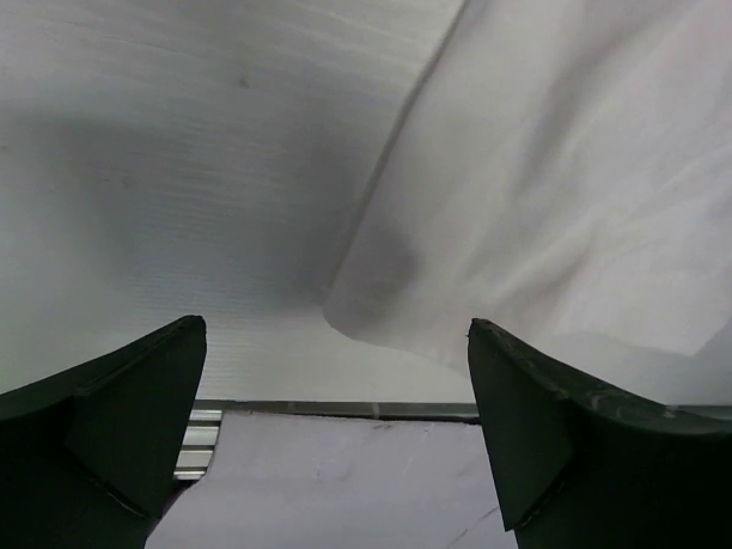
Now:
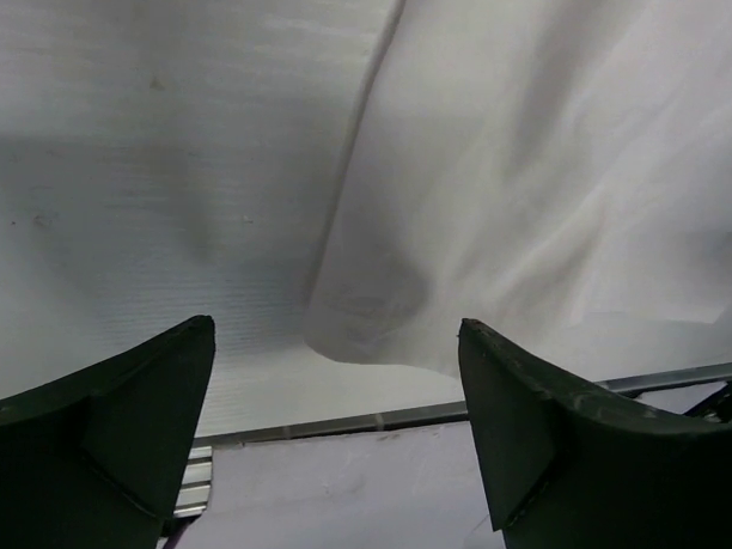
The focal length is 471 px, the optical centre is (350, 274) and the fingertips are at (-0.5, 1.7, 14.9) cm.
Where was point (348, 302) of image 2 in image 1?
[367, 285]
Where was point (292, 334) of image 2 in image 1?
[313, 307]
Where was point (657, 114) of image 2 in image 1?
[646, 156]
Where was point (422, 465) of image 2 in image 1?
[409, 463]
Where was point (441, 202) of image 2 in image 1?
[457, 209]
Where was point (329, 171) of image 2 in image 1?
[365, 175]
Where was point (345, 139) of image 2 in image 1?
[383, 148]
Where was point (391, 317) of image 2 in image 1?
[402, 305]
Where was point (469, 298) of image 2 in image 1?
[472, 297]
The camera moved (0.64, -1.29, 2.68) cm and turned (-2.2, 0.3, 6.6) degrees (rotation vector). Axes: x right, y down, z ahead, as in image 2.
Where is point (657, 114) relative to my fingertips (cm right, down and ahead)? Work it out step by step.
Same point in image 1: (646, 156)
Lens distortion: small
With the camera's turn undone = (646, 156) rotated by (2.2, -0.3, -6.6) degrees = (629, 103)
Shift in x = 629 − 657 = -28 px
Pixels from centre = 629 − 350 = 279 px
Depth = (focal length × move right − pixels from centre × move ahead) ÷ shift = (471 × 0.64 − 279 × 2.68) ÷ (-28) = (301.44 − 747.72) ÷ (-28) = -446.28 ÷ (-28) = 15.9 cm
Right of the camera ≈ 10.5 cm
Down from the camera ≈ -5.5 cm
Offset = (right, down, depth) − fingertips = (10.5, -5.5, 15.9) − (-0.5, 1.7, 14.9) = (11.0, -7.2, 1.0) cm
Between the fingers? no
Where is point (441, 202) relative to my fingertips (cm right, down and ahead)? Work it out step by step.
Same point in image 1: (457, 209)
Lens distortion: small
With the camera's turn undone = (457, 209) rotated by (2.2, -0.3, -6.6) degrees = (446, 179)
Shift in y = 179 − 202 = -23 px
Pixels from centre = 179 − 274 = -95 px
Depth = (focal length × move down − pixels from centre × move ahead) ÷ shift = (471 × (-1.29) − (-95) × 2.68) ÷ (-23) = (-607.59 − (-254.6)) ÷ (-23) = -352.99 ÷ (-23) = 15.3 cm
Right of the camera = (x − centre x) × depth ÷ focal length = (441 − 350) × 15.3 ÷ 471 = 3.0 cm
Down from the camera = (y − centre y) × depth ÷ focal length = (202 − 274) × 15.3 ÷ 471 = -2.3 cm
Offset = (right, down, depth) − fingertips = (3.0, -2.3, 15.3) − (-0.5, 1.7, 14.9) = (3.5, -4.0, 0.4) cm
Between the fingers? no
